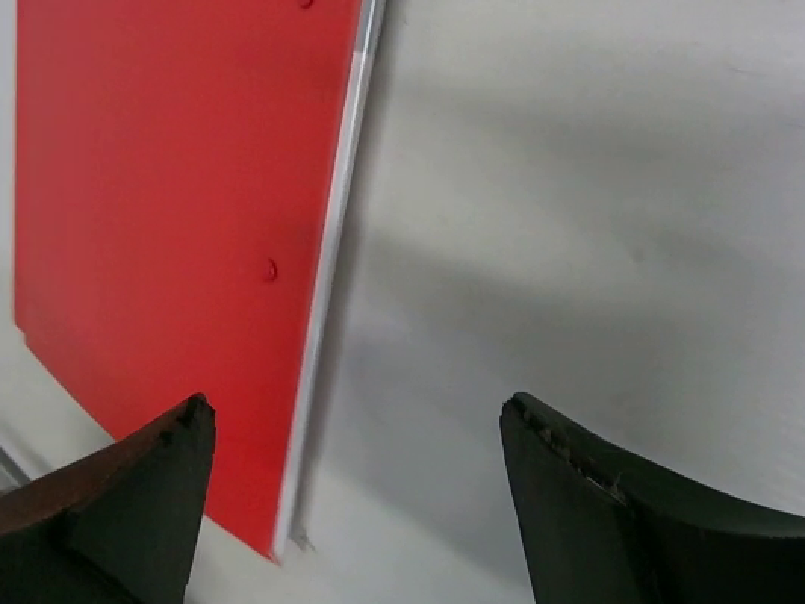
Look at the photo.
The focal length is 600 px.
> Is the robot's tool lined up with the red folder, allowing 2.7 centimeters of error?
No
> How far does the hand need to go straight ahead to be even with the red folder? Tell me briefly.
13.8 centimeters or so.
